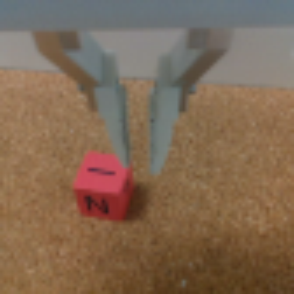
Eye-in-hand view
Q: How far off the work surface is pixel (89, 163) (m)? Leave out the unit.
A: 0.035
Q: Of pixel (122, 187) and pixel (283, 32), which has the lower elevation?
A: pixel (122, 187)
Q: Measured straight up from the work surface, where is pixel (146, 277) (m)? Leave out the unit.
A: 0.000
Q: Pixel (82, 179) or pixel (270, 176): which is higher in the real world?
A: pixel (82, 179)
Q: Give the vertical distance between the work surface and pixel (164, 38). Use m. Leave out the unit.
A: 0.045
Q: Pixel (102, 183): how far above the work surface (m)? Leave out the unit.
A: 0.034
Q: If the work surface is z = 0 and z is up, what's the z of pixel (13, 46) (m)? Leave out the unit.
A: 0.027
